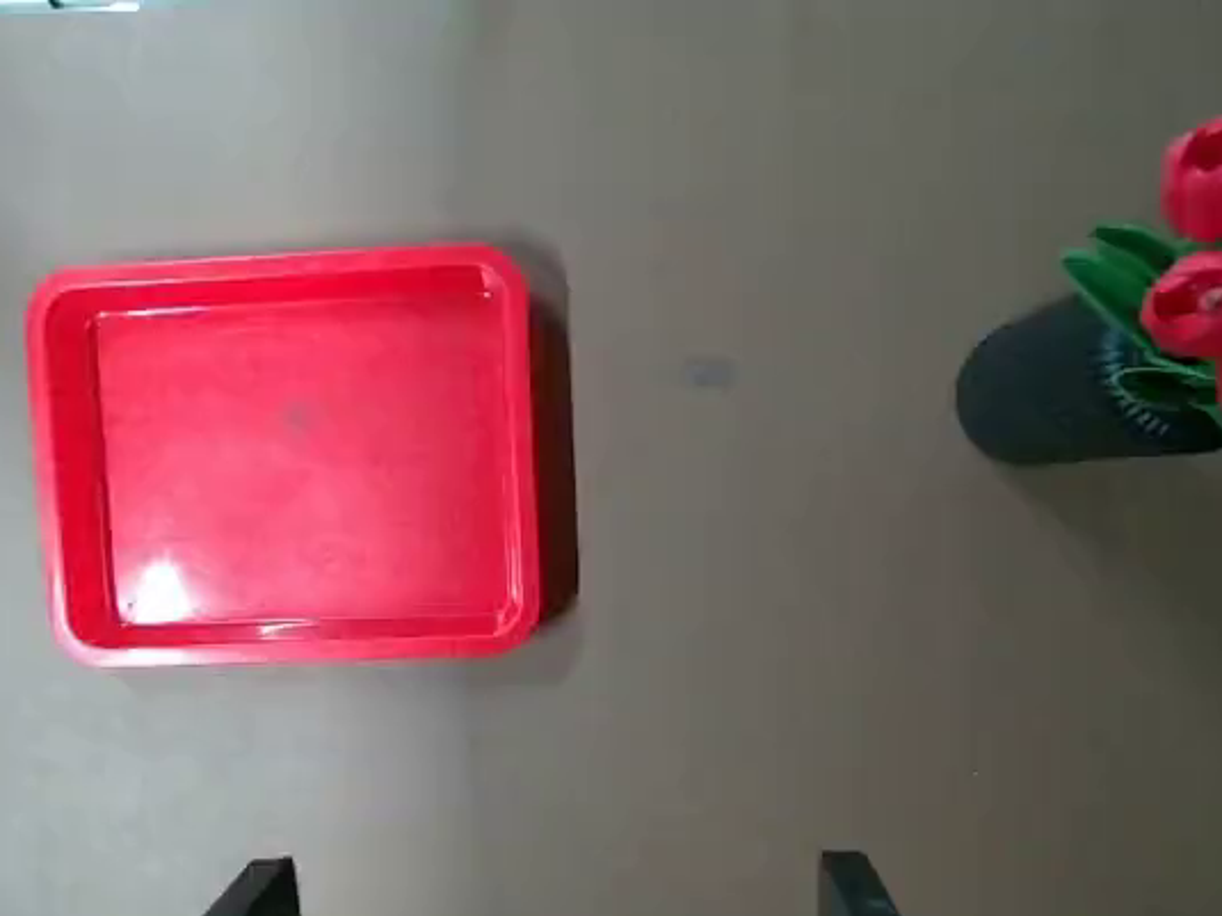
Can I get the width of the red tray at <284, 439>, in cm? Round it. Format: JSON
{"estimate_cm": 33}
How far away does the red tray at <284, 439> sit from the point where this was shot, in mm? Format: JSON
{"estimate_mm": 602}
